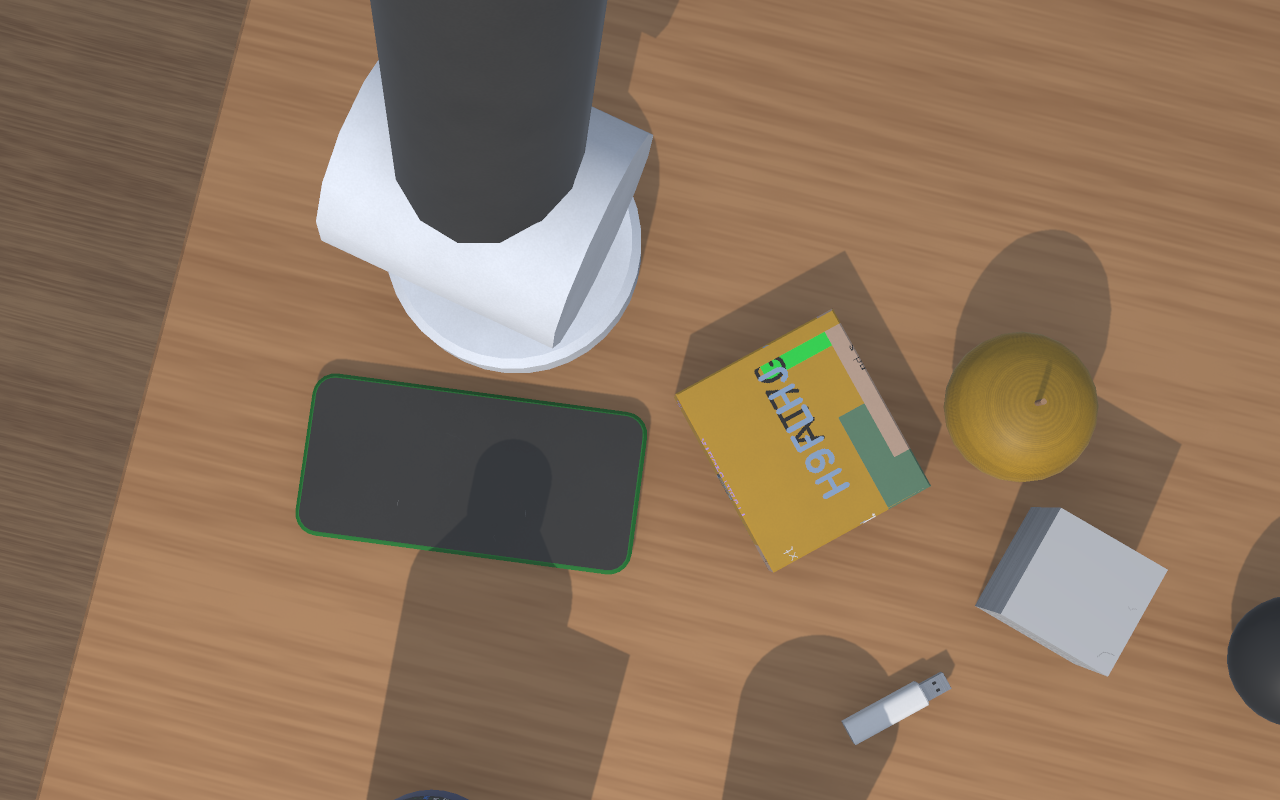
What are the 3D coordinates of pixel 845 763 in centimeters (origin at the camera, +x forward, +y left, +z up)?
(71.7, -9.2, -16.3)

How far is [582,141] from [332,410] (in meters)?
0.250

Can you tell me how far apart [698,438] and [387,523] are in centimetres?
14.4

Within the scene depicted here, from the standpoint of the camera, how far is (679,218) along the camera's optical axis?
732mm

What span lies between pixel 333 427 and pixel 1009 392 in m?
0.296

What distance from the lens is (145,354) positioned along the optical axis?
147.1 cm

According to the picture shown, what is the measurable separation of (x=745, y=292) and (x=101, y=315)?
921mm

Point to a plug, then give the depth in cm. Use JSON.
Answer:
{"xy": [894, 707], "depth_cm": 70.7}

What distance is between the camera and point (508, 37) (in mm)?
400

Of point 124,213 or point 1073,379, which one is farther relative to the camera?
point 124,213

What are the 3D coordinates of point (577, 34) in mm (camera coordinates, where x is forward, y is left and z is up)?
(422, 16, 96)

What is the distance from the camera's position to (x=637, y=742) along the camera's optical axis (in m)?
0.718

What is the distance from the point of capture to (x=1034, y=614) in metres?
0.670

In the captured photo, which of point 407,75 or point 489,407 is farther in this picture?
point 489,407

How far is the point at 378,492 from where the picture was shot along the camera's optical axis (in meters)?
0.716

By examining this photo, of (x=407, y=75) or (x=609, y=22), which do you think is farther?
(x=609, y=22)

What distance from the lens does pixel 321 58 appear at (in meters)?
0.736

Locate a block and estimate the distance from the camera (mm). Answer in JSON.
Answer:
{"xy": [1071, 588], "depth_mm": 671}

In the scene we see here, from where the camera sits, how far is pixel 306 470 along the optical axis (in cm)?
71.7
